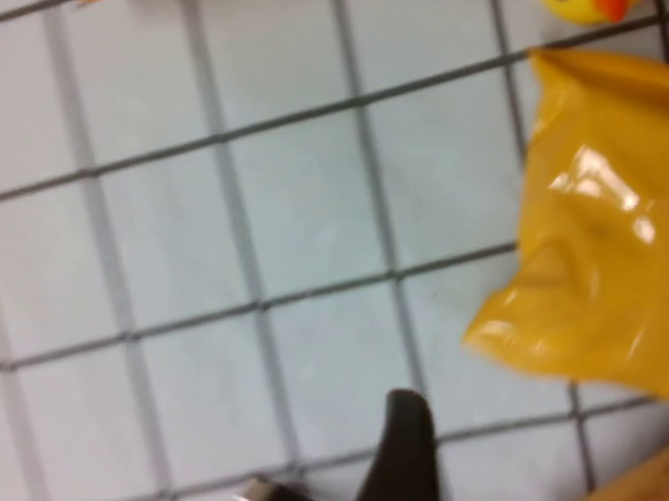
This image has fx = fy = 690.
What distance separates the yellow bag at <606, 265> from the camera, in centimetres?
It's 17.8 centimeters away.
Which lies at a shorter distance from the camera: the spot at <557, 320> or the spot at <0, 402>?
Should be the spot at <557, 320>.
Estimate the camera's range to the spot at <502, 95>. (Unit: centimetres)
It's about 19.2 centimeters away.
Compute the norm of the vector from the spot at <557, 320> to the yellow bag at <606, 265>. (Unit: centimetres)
roughly 1.9 centimeters
